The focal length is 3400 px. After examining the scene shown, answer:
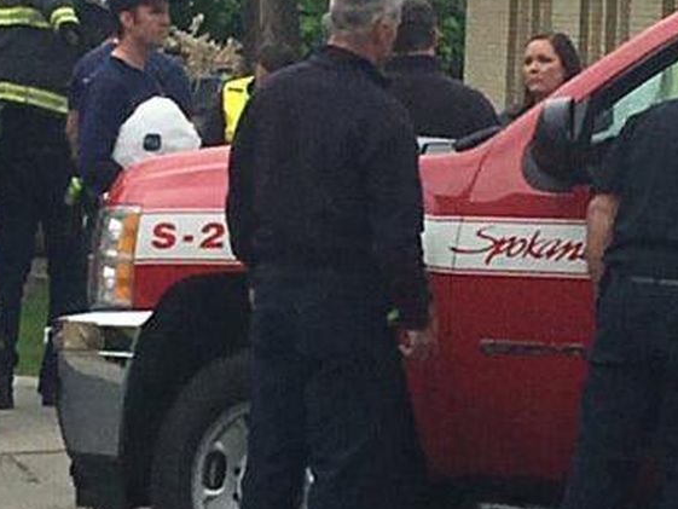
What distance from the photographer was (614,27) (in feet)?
94.1

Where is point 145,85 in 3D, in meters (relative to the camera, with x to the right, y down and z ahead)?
(-0.79, -0.69, 13.79)

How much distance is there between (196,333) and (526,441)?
1223 millimetres

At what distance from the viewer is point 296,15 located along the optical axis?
36069mm

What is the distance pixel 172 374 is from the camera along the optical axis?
10.5 meters

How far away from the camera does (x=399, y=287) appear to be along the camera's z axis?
368 inches

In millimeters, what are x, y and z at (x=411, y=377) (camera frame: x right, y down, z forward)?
(213, 363, 10028)

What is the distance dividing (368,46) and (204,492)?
1.59 meters

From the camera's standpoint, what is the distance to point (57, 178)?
15341 mm

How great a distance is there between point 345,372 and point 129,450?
48.2 inches

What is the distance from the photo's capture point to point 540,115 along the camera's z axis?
952cm

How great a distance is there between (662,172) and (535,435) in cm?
102

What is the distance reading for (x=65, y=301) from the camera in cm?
1542

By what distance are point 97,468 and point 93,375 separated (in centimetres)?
29

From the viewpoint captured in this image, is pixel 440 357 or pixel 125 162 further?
pixel 125 162

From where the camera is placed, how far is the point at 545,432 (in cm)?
981

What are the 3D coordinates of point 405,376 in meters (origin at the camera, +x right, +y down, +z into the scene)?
(0.19, 0.35, 9.85)

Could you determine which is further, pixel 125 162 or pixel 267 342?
pixel 125 162

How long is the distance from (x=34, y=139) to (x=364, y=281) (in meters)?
5.94

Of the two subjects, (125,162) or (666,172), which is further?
(125,162)

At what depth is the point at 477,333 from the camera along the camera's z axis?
9801 millimetres
